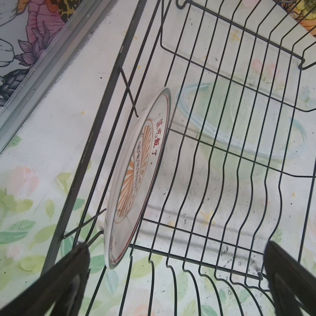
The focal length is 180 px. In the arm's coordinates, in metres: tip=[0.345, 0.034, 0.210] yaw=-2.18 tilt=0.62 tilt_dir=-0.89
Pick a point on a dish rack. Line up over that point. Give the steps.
Dish rack: at (232, 142)
Spot straight below the gripper: (152, 202)
Error right in the picture ~ 0.141 m
Error up in the picture ~ 0.096 m
Picture right, in the arm's axes = (cos(yaw), sin(yaw)) = (cos(-2.18), sin(-2.18)) = (-0.572, -0.820)
Picture up, in the arm's axes = (-sin(yaw), cos(yaw)) = (0.820, -0.572)
Move = error right * picture right + error up * picture up = 0.141 * (-0.572, -0.820) + 0.096 * (0.820, -0.572) = (-0.002, -0.171) m
Goal = tip + move = (0.345, 0.034) + (-0.002, -0.171) = (0.343, -0.137) m
Length of the move = sqrt((-0.002)**2 + (-0.171)**2) = 0.171 m
Lined up already (within 0.02 m)? 0.171 >= 0.02, so no
